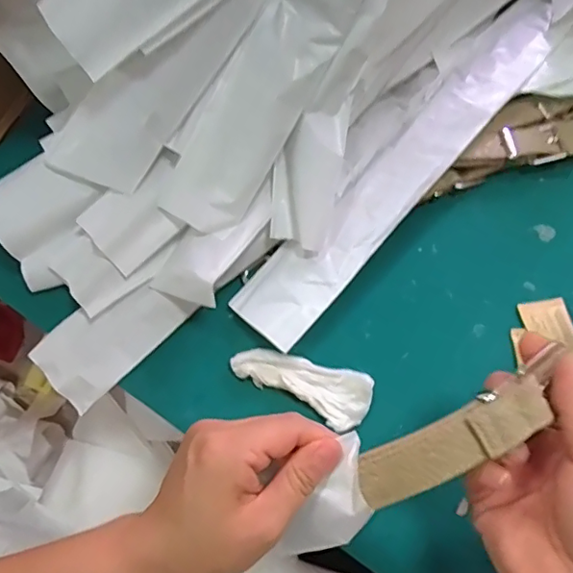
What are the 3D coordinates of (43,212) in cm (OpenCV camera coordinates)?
(-17.1, -5.2, 37.8)

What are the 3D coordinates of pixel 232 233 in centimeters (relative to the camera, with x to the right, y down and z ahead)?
(-3.7, -3.6, 36.8)

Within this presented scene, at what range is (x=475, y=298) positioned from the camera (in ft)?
1.305

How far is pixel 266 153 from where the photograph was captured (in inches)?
14.15

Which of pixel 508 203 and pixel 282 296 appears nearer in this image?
pixel 282 296

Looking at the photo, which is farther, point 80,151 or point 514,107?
point 514,107

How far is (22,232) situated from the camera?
1.236 feet

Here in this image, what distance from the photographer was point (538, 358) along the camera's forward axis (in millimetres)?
267

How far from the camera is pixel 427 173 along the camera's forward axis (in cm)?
39.5

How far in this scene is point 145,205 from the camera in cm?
37.3

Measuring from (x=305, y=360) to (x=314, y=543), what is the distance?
0.124 m

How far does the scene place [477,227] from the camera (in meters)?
0.421

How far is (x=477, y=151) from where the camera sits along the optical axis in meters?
0.428

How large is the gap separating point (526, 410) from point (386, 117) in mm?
260

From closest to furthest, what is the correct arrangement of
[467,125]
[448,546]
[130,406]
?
[448,546], [467,125], [130,406]

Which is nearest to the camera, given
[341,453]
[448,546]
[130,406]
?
[341,453]

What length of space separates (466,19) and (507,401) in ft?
1.194

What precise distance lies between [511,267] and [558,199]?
0.247 ft

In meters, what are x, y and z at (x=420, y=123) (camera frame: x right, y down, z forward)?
(0.103, -0.125, 0.412)

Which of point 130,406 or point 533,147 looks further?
point 130,406

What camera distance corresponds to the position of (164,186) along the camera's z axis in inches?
14.53

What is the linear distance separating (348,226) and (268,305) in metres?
0.081

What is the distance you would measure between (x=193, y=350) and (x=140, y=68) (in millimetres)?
188
